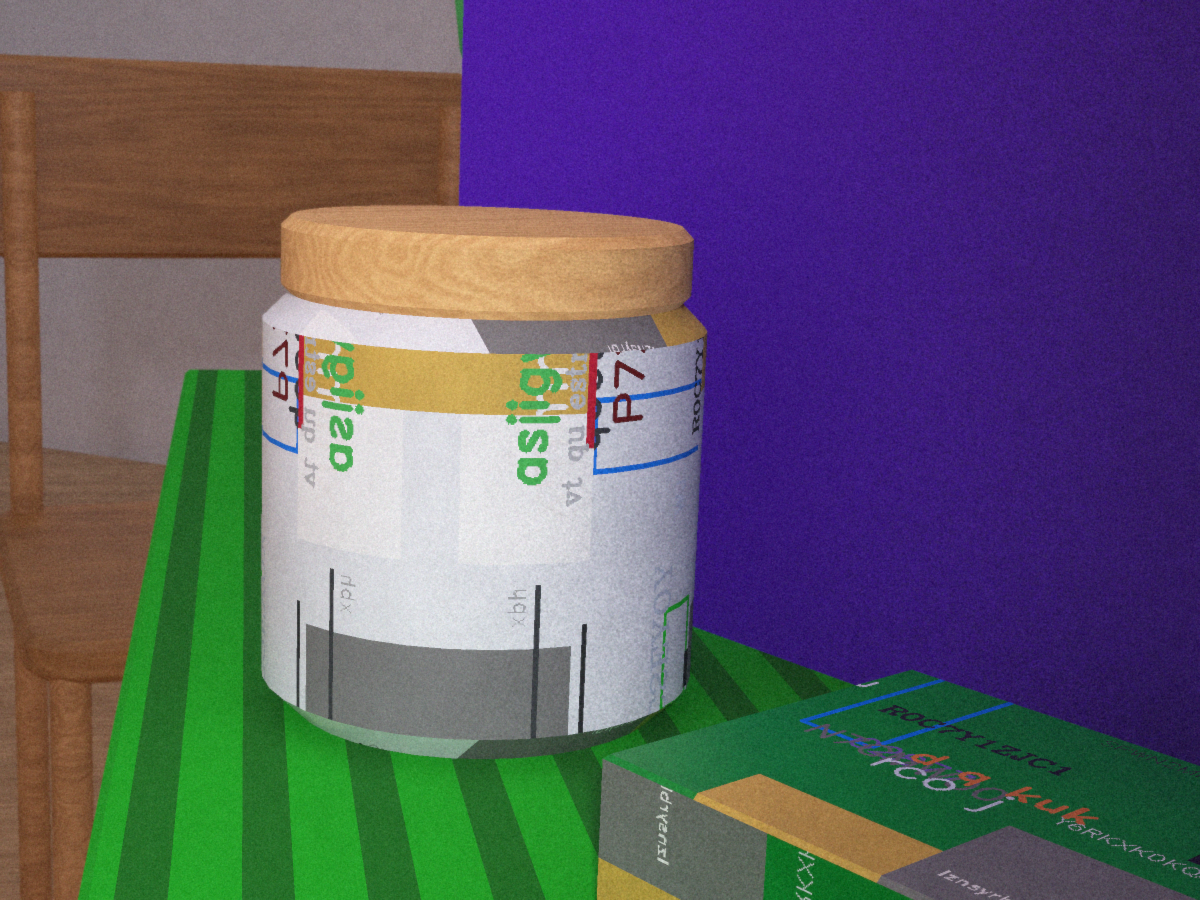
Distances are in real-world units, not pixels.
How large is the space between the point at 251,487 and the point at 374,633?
0.763 ft

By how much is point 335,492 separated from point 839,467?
4.52 inches

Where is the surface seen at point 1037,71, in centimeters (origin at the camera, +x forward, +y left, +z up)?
(33.8, -8.2, 7.1)

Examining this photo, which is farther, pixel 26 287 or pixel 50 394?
pixel 50 394

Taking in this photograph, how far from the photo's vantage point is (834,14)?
375 mm

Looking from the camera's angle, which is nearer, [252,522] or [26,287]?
[252,522]

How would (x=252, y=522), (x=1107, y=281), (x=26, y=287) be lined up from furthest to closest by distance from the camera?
(x=26, y=287) → (x=252, y=522) → (x=1107, y=281)

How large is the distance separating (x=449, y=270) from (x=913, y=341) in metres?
0.103

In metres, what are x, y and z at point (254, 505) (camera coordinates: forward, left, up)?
(0.529, 0.101, -0.016)

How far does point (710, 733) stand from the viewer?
10.89 inches

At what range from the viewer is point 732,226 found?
0.404 metres

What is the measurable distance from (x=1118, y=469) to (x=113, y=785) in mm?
190

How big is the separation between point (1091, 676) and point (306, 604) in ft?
0.487

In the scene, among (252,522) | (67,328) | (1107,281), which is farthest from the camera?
(67,328)

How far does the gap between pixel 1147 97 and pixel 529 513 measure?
0.435ft

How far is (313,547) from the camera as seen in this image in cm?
33.5

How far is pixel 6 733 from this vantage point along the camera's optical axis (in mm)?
2321

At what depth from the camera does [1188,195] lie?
0.317 meters

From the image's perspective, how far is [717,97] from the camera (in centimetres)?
40.3

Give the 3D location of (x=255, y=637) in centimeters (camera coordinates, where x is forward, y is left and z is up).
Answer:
(40.5, 7.7, -4.2)

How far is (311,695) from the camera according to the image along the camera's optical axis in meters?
0.340

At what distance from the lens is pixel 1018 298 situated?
34.7cm

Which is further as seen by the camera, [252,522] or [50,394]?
[50,394]
